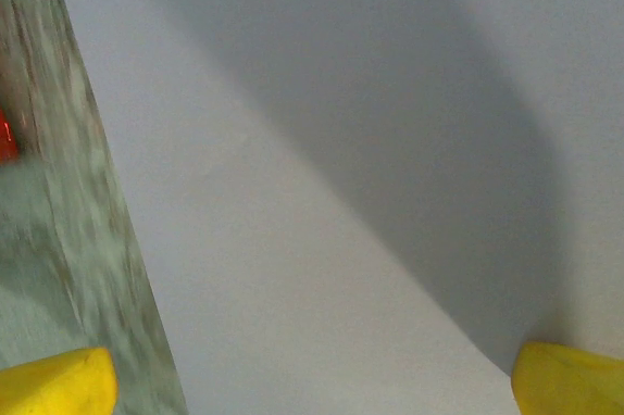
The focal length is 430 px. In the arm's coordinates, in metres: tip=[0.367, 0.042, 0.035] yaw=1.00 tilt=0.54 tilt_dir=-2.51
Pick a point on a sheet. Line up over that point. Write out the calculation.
Sheet: at (344, 216)
Spot straight below the gripper: (356, 321)
Gap right in the picture ≈ -0.003 m
Gap up in the picture ≈ 0.028 m
Picture right, in the arm's axes = (cos(yaw), sin(yaw)) = (cos(1.00), sin(1.00)) = (0.540, 0.841)
Picture up, in the arm's axes = (-sin(yaw), cos(yaw)) = (-0.841, 0.540)
Move = gap right · picture right + gap up · picture up = -0.003 · (0.540, 0.841) + 0.028 · (-0.841, 0.540) = (-0.025, 0.013) m
Target = tip + move = (0.367, 0.042) + (-0.025, 0.013) = (0.342, 0.055) m
Length of the move = √((-0.025)² + 0.013²) = 0.028 m
Lined up to begin with (within 0.02 m)? 0.028 ≥ 0.02, so no
